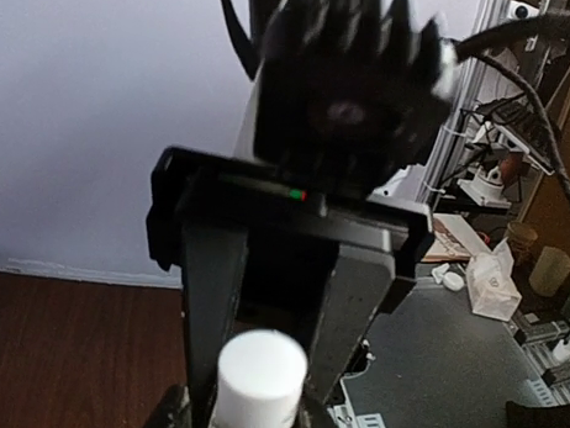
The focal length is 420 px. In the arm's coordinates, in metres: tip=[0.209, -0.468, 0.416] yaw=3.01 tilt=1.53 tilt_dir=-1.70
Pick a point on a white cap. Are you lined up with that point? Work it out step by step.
White cap: at (263, 364)
Spot straight below the gripper: (241, 404)
Gap right in the picture ≈ 0.000 m
Gap up in the picture ≈ -0.013 m, after correcting for the viewing angle (in raw pixels, the point is above the landing spot)
Picture right, in the arm's axes = (cos(yaw), sin(yaw)) = (cos(3.01), sin(3.01)) = (-0.991, 0.131)
Picture up, in the arm's axes = (-sin(yaw), cos(yaw)) = (-0.131, -0.991)
Move = gap right × picture right + gap up × picture up = 0.000 × (-0.991, 0.131) + (-0.013) × (-0.131, -0.991) = (0.002, 0.013) m
Target = tip + move = (0.209, -0.468) + (0.002, 0.013) = (0.211, -0.455) m
Length of the move = √(0.002² + 0.013²) = 0.013 m
Lined up (within 0.02 m)? 0.013 < 0.02, so yes
